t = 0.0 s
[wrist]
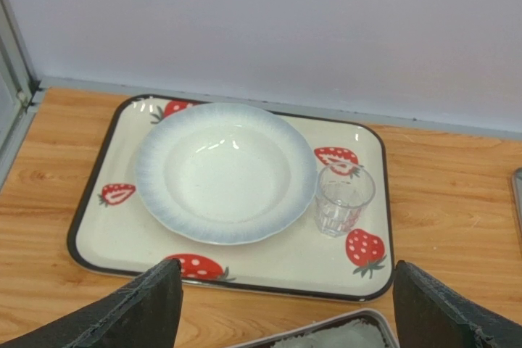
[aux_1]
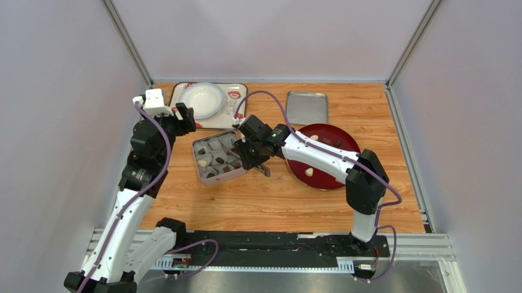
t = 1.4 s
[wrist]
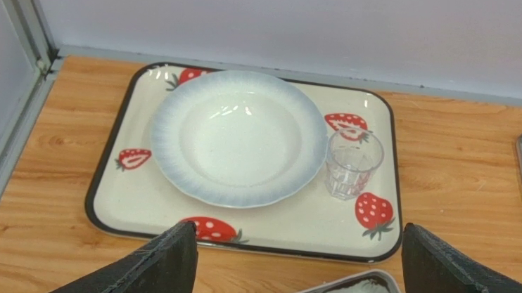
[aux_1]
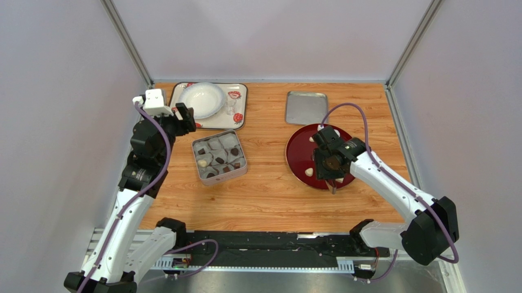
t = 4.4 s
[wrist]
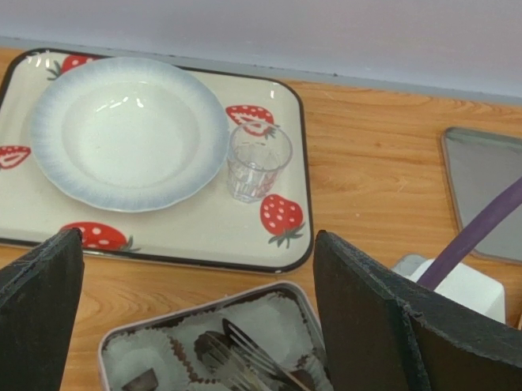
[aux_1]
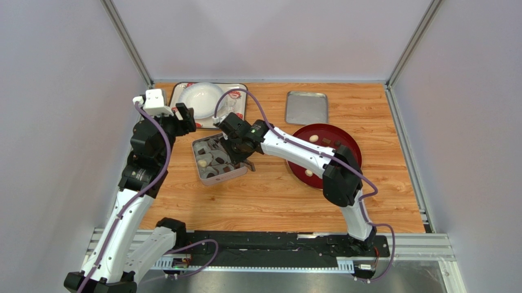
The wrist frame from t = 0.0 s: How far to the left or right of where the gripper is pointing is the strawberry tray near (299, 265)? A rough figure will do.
10 mm right

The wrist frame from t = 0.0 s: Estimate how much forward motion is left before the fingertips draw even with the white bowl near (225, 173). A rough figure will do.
323 mm

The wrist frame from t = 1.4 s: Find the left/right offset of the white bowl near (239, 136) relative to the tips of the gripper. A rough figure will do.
79 mm left

